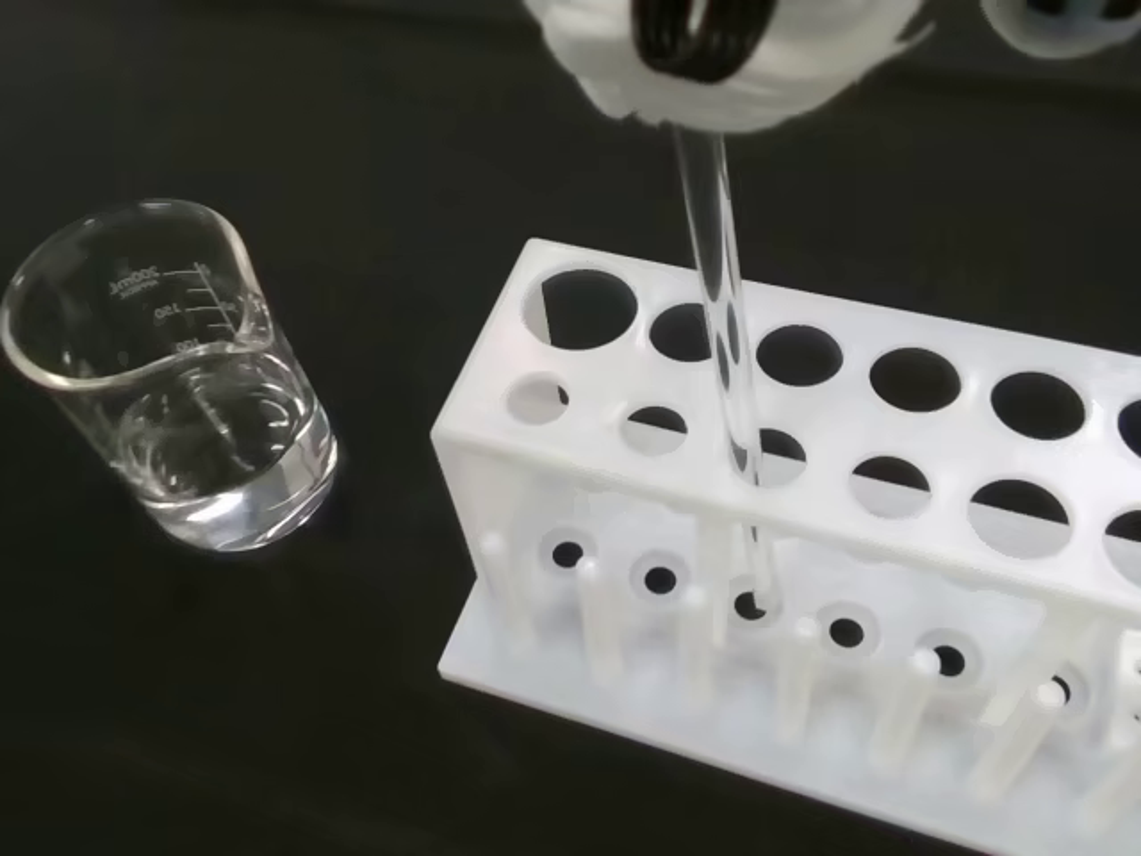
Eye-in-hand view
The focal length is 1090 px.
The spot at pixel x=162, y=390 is 9.0cm above the table.
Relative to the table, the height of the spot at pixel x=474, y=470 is 7.4cm.
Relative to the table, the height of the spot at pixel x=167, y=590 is 0.0cm.
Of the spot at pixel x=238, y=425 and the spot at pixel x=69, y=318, the spot at pixel x=238, y=425 is lower.
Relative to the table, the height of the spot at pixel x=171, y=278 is 7.1cm.
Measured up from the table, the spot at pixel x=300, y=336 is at 0.0cm.
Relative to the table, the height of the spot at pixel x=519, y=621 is 1.6cm.
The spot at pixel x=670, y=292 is 8.7cm above the table.
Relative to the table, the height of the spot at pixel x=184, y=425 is 7.0cm.
